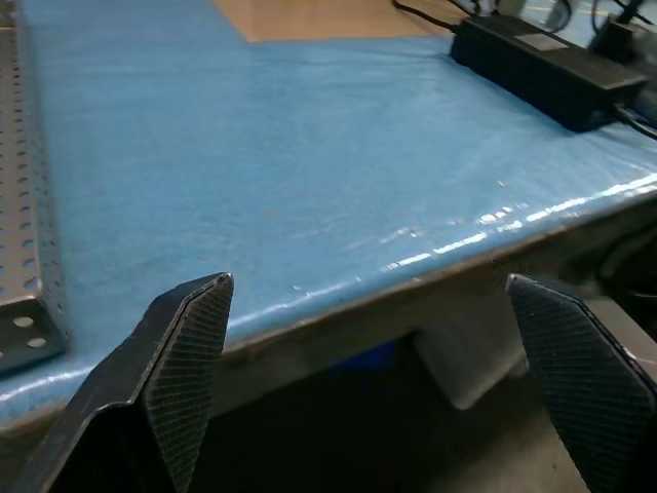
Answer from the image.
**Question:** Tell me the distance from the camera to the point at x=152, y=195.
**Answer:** It's 238 mm away.

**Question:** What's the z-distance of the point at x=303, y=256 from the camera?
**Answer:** Maybe 219 mm.

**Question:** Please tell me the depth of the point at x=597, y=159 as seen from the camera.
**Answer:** It's about 363 mm away.

